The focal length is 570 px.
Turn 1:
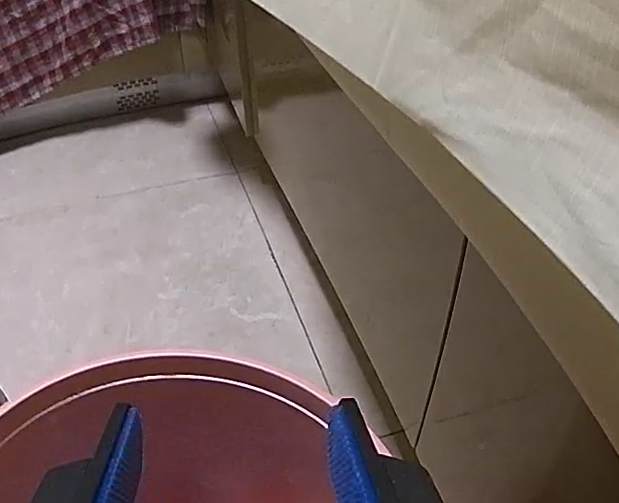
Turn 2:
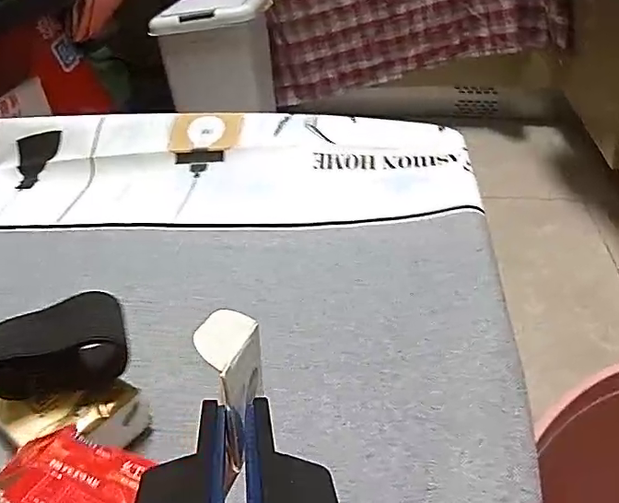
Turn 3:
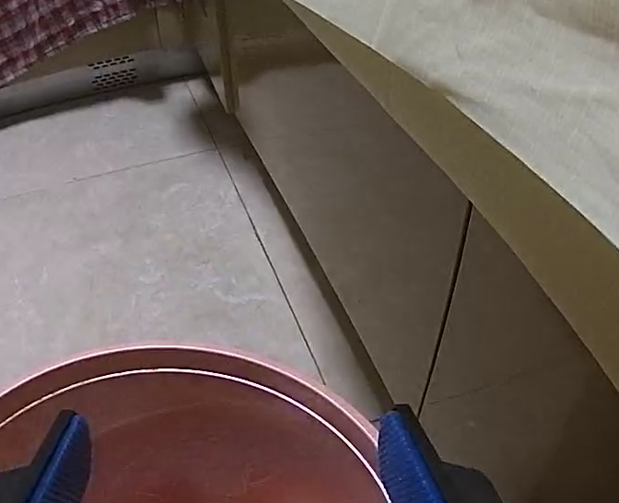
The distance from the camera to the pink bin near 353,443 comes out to 25 centimeters.
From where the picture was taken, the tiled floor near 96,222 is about 83 centimeters away.
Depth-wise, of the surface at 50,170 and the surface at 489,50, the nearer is the surface at 489,50.
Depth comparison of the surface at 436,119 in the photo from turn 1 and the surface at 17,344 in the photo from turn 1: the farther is the surface at 17,344 in the photo from turn 1.
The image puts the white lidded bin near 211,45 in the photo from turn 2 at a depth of 94 centimeters.
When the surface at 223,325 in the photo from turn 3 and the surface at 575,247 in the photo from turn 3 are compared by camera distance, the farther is the surface at 223,325 in the photo from turn 3.
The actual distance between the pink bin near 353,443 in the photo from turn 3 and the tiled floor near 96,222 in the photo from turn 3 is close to 69 centimeters.
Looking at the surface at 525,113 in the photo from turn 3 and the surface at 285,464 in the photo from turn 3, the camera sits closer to the surface at 525,113 in the photo from turn 3.
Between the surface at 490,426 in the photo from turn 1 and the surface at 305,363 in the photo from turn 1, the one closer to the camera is the surface at 490,426 in the photo from turn 1.
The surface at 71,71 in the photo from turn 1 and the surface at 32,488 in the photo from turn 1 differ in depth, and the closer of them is the surface at 32,488 in the photo from turn 1.
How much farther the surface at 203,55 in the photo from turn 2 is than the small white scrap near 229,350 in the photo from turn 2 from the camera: 83 centimeters.
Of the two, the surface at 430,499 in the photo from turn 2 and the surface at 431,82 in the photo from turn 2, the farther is the surface at 431,82 in the photo from turn 2.
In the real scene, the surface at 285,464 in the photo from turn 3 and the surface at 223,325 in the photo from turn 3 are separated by 38 centimeters, point to point.
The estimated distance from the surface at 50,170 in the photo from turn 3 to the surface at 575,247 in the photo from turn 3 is 99 centimeters.
